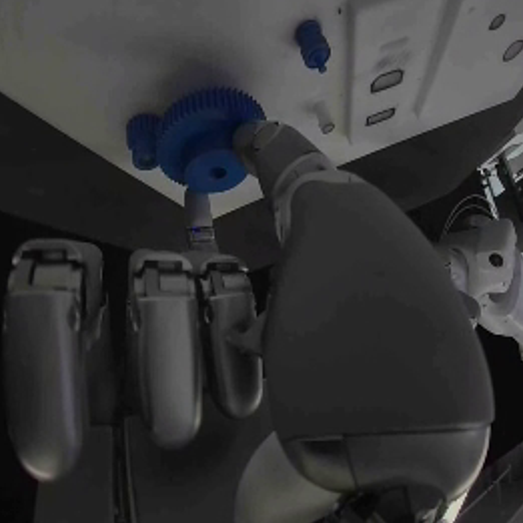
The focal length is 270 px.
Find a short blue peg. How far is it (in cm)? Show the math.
Pixel: (313, 43)
Edges: (302, 21), (323, 70)
Size in the image = sqrt((323 - 302)^2 + (70 - 21)^2) = 53 px
Actual size ≈ 2.3 cm
Distance from the camera = focal length * actual size / size in the image = 270 * 2.3 / 53 = 11.7 cm
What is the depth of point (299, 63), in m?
0.139
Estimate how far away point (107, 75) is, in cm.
10.7
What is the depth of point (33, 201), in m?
0.168
